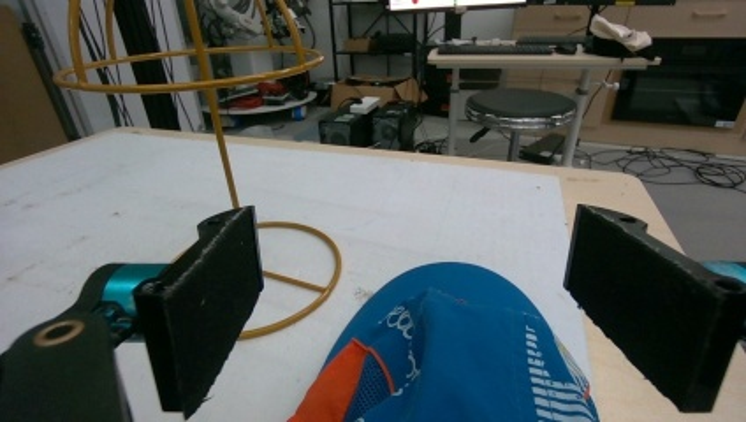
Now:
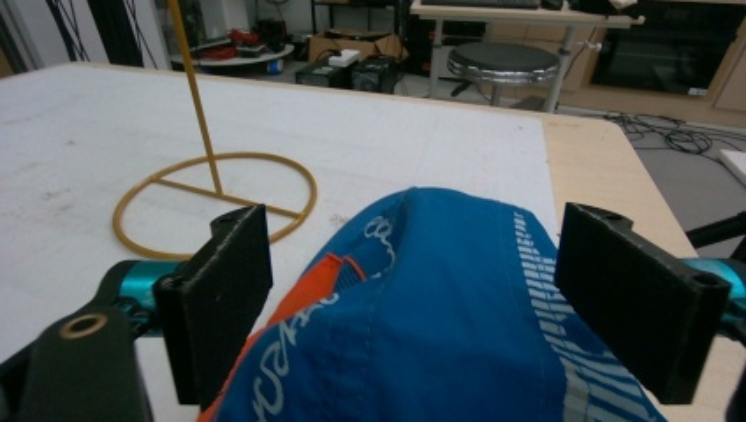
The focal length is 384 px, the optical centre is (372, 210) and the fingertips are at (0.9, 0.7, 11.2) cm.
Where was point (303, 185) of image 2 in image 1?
[328, 256]
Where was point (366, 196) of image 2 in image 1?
[389, 267]
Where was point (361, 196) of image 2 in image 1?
[384, 267]
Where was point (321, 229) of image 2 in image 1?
[346, 304]
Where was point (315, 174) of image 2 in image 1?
[340, 244]
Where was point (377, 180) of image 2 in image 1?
[399, 249]
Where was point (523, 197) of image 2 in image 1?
[542, 266]
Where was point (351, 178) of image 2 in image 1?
[373, 248]
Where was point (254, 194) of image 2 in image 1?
[282, 267]
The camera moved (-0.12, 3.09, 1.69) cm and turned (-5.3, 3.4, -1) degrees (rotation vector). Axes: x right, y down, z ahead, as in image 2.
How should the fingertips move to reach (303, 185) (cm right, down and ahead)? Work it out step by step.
Same point in image 1: (328, 256)
Lens distortion: small
With the camera's turn undone = (328, 256) rotated by (5.3, -3.4, 1) degrees = (305, 220)
Disparity in y = 220 - 185 = 35 px
Pixels from centre = 220 - 210 = 10 px
Depth = (focal length × move down - pixels from centre × move ahead) / disparity = (384 × 3.09 - 10 × 1.69) / 35 = (1186.56 - 16.9) / 35 = 1169.66 / 35 = 33.4 cm
Right of the camera = (x - centre x) × depth / focal length = (303 - 372) × 33.4 / 384 = -6.0 cm
Down from the camera = (y - centre y) × depth / focal length = (185 - 210) × 33.4 / 384 = -2.2 cm
From the fingertips = (right, down, depth) - fingertips = (-6.0, -2.2, 33.4) - (0.9, 0.7, 11.2) = (-6.9, -2.9, 22.2) cm
Would the fingertips close on that exact spot? no
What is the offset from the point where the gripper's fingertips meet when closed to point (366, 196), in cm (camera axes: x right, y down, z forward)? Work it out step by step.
Same point in image 1: (389, 267)
Lens distortion: small
With the camera's turn undone = (389, 267) rotated by (5.3, -3.4, 1) degrees = (365, 231)
Disparity in y = 231 - 196 = 35 px
Pixels from centre = 231 - 210 = 21 px
Depth = (focal length × move down - pixels from centre × move ahead) / disparity = (384 × 3.09 - 21 × 1.69) / 35 = (1186.56 - 35.49) / 35 = 1151.07 / 35 = 32.9 cm
Right of the camera = (x - centre x) × depth / focal length = (366 - 372) × 32.9 / 384 = -0.5 cm
Down from the camera = (y - centre y) × depth / focal length = (196 - 210) × 32.9 / 384 = -1.2 cm
From the fingertips = (right, down, depth) - fingertips = (-0.5, -1.2, 32.9) - (0.9, 0.7, 11.2) = (-1.4, -1.9, 21.7) cm
Would the fingertips close on that exact spot? no
